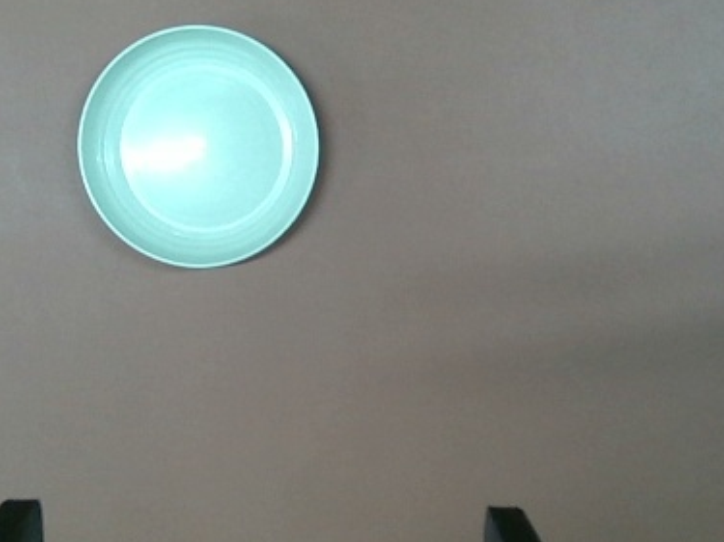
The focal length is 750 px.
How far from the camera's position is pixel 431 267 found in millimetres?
658

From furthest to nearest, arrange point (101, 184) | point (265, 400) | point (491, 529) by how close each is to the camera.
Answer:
1. point (265, 400)
2. point (101, 184)
3. point (491, 529)

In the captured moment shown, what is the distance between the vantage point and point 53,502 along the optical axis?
656 mm

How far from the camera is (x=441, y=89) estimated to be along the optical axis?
2.113 feet

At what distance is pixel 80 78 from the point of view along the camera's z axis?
2.037ft

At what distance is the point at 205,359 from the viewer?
0.652 metres

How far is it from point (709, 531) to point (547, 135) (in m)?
0.390

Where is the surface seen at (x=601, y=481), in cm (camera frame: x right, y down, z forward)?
(21.4, 18.9, 68.9)

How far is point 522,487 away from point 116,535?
14.48 inches

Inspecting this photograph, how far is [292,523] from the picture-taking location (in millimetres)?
673

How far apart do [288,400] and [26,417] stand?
9.21 inches

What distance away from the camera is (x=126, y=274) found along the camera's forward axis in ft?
2.100

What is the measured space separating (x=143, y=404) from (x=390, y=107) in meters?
0.338

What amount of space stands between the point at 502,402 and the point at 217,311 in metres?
0.265

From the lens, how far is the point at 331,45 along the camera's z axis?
2.078 feet

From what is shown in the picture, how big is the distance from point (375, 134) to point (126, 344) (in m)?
0.284

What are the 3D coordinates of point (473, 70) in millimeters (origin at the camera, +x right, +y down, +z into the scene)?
(95, -172, 645)

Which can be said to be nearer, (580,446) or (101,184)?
(101,184)

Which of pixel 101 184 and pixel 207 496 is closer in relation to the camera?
pixel 101 184

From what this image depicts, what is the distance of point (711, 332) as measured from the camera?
2.240 ft

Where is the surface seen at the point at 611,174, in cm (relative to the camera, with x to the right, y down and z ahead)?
(21.5, -8.4, 66.2)

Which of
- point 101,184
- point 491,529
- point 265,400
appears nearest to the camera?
point 491,529
